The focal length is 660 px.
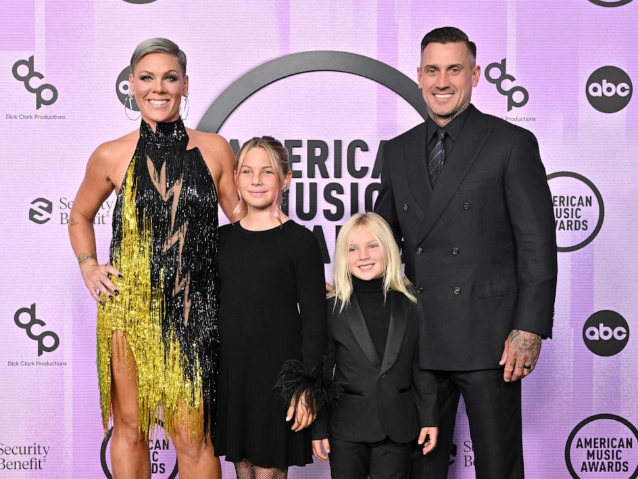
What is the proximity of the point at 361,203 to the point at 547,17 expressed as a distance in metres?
1.16

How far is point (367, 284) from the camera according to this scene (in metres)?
2.07

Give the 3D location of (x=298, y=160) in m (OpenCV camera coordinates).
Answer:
(-0.09, -0.34, 2.88)

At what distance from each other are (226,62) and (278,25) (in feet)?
0.91

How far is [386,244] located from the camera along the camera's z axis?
6.83 feet

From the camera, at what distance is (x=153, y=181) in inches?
78.5

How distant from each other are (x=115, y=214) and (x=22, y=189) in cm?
112

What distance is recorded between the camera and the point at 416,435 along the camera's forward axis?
79.1 inches

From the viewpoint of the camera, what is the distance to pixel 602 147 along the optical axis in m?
2.91

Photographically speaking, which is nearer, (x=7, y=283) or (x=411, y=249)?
(x=411, y=249)

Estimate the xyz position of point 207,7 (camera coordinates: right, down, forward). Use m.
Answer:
(-0.48, -1.01, 2.87)

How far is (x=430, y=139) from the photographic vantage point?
2.11 m

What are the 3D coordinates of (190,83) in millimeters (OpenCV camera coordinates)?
(-564, -683, 2883)

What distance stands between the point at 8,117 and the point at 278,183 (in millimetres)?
1528

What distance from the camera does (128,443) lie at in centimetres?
208

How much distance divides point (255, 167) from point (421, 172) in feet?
1.70

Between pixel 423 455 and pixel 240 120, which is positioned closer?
pixel 423 455

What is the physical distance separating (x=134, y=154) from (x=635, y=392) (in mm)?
2385

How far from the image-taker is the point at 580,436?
9.67 feet

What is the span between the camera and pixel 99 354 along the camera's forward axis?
2.04 m

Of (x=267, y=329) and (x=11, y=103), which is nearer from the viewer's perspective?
(x=267, y=329)
